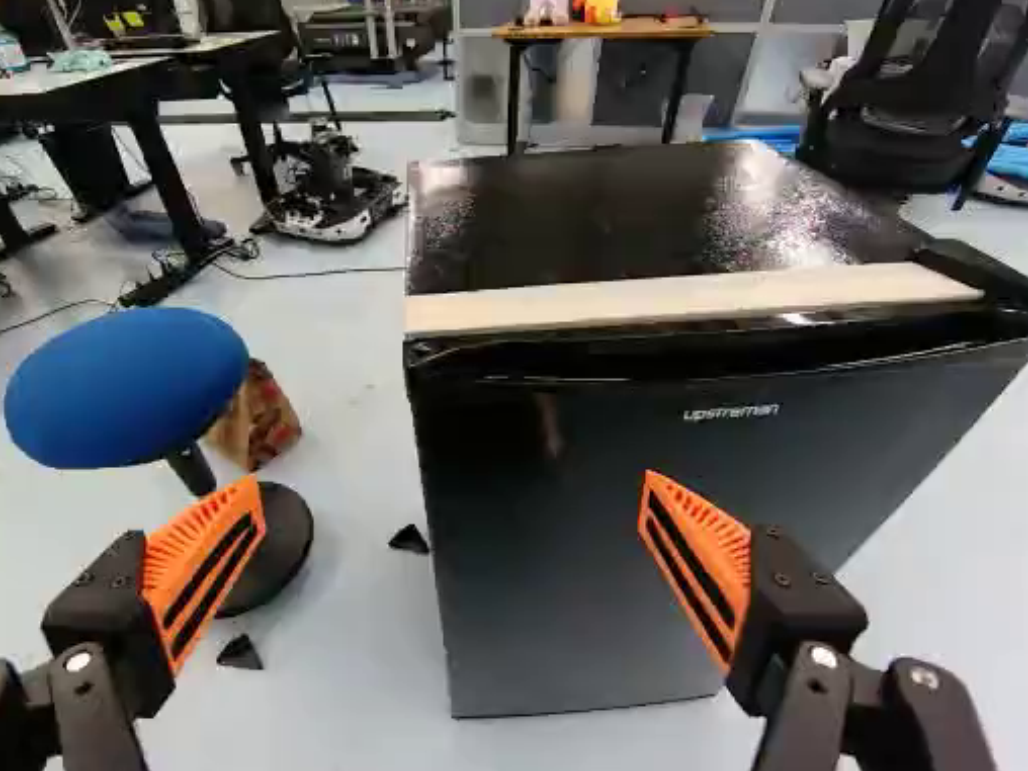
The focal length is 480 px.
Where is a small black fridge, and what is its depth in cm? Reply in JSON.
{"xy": [699, 312], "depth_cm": 33.9}
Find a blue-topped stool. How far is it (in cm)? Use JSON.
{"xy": [128, 387], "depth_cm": 62.1}
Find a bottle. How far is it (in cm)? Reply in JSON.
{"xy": [3, 43], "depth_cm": 140.4}
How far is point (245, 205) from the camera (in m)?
2.607
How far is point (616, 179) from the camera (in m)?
0.536
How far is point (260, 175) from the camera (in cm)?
222.2
